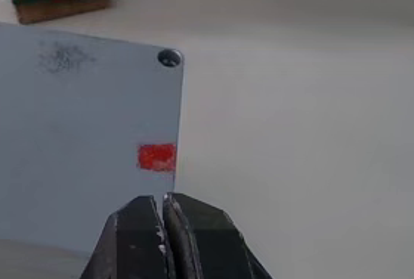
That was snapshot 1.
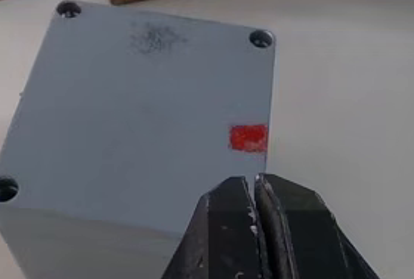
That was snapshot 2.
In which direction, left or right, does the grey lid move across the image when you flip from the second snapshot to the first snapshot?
left
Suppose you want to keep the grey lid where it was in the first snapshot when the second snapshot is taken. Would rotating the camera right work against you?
no
